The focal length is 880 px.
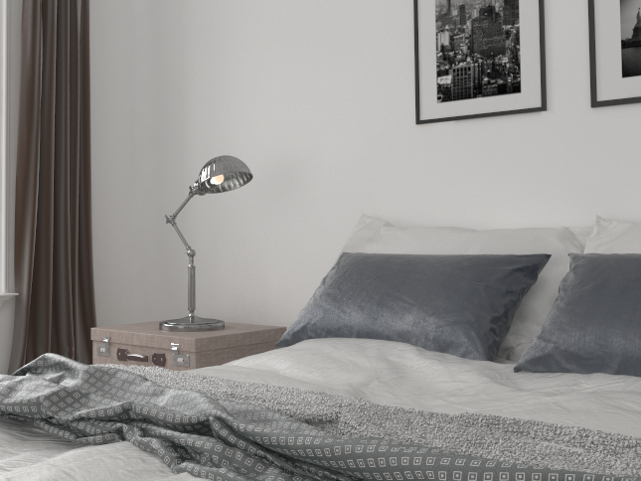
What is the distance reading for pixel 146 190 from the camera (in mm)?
4567

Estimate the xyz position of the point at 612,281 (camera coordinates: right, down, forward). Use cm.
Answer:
(79, 11, 244)

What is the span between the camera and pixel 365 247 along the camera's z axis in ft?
10.9

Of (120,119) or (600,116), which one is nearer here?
(600,116)

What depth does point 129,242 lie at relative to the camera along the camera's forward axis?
463 cm

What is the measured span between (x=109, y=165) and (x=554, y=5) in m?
2.42

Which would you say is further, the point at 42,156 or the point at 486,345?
the point at 42,156

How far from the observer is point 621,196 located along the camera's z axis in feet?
9.80

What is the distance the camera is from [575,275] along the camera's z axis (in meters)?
2.55

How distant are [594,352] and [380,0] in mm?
1858

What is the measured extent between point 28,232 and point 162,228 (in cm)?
70

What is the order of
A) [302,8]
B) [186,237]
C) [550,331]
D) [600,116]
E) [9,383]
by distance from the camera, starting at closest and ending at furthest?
[9,383] → [550,331] → [600,116] → [302,8] → [186,237]

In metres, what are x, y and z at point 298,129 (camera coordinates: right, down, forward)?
(-0.10, -0.49, 3.89)

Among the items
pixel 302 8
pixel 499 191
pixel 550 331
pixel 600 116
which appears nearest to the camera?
pixel 550 331

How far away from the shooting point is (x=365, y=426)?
1635 millimetres

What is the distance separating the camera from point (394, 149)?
11.7 feet

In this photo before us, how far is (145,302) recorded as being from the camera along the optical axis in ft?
15.0

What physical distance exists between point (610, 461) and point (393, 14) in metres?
2.49

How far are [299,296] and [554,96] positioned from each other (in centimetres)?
142

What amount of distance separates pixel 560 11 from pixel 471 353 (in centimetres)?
132

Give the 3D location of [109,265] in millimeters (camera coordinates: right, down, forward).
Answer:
(-1088, 130, 4529)

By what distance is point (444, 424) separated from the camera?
1.64 m

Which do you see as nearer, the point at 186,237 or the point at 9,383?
the point at 9,383
